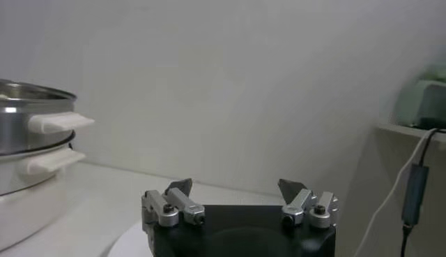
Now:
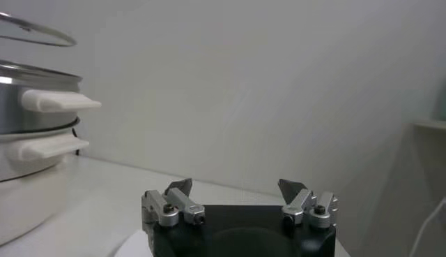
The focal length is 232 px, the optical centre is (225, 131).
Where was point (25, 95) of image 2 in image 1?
[31, 121]
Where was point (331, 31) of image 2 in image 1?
[303, 43]
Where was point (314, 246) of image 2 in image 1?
on the gripper
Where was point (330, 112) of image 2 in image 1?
[304, 117]
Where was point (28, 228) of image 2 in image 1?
[35, 229]
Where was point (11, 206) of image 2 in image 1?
[21, 212]
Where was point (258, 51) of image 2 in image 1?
[238, 62]
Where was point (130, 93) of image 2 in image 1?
[120, 102]
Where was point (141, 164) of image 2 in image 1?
[132, 166]
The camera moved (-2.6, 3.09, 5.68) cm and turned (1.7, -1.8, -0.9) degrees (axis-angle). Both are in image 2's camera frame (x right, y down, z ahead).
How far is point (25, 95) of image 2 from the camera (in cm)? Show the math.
Match in image 1: (31, 121)
Lens distortion: small
Corrected for the turn = (31, 121) rotated by (-1.7, 1.8, 0.9) degrees = (43, 125)
Parallax in y = 125 - 95 = 30 px
Pixels from centre = 125 - 131 = -6 px
Depth = (focal length × move down - pixels from centre × move ahead) / parallax = (232 × 3.09 - (-6) × 5.68) / 30 = (716.88 - (-34.08)) / 30 = 750.96 / 30 = 25.0 cm
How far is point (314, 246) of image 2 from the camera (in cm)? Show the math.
Match in image 1: it moves with the camera, so can't triangulate
Estimated depth ≈ 12.7 cm
